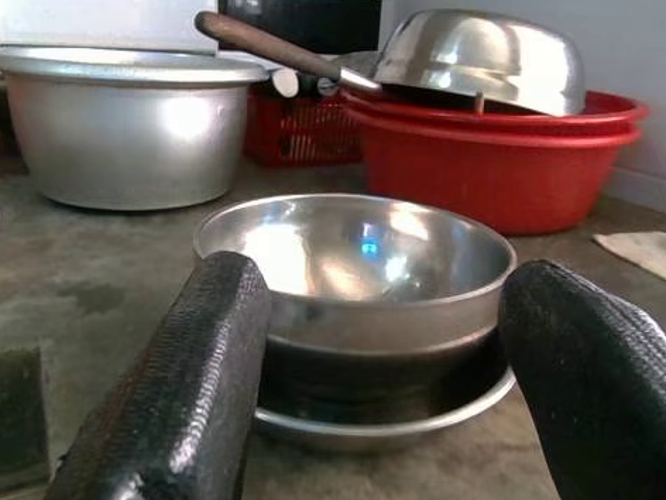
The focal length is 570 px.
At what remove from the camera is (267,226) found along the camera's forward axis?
0.998 ft

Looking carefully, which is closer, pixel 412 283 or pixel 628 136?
pixel 412 283

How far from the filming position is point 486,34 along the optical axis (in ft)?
1.534

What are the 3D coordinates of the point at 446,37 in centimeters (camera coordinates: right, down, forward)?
(9.7, -18.0, 47.8)

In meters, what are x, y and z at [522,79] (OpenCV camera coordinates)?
(0.153, -0.137, 0.454)

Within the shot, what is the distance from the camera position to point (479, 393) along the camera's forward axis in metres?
0.231

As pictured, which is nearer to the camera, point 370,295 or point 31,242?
point 370,295

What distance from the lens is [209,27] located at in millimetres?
357

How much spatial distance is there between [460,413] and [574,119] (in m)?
0.298

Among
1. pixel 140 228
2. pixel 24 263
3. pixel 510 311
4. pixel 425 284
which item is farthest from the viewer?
pixel 140 228

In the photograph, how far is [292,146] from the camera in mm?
668

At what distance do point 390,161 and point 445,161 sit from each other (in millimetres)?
56

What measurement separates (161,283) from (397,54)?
11.32 inches

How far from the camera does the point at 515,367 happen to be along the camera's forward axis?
0.097 meters

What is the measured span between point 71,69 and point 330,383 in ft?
1.044

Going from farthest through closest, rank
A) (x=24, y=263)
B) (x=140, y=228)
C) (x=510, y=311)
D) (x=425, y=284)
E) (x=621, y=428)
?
(x=140, y=228), (x=24, y=263), (x=425, y=284), (x=510, y=311), (x=621, y=428)

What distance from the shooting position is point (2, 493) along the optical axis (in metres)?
0.315

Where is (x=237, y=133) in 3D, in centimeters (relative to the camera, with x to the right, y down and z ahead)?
(-8.6, -10.5, 51.3)

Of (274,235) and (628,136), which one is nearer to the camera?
(274,235)

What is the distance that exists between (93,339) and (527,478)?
0.717 feet

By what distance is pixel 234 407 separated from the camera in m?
0.069

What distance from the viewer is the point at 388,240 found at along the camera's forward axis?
11.94 inches

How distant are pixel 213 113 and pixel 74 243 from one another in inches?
5.92
